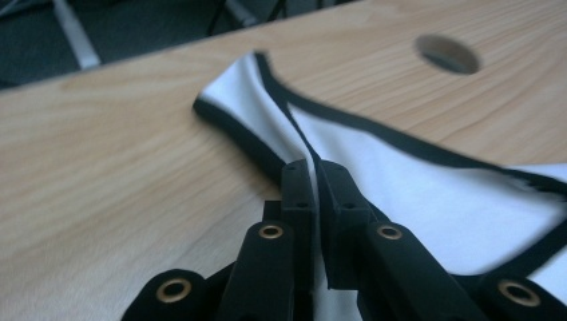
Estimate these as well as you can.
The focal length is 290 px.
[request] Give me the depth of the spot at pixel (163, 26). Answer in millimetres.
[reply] About 1389 mm.
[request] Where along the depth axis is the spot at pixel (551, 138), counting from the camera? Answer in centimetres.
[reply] About 16.9 cm.
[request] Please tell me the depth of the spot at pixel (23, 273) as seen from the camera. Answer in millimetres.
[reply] About 97 mm.
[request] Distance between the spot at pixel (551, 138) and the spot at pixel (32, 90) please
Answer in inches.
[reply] About 11.2 in.
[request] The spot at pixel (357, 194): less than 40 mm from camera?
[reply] No.
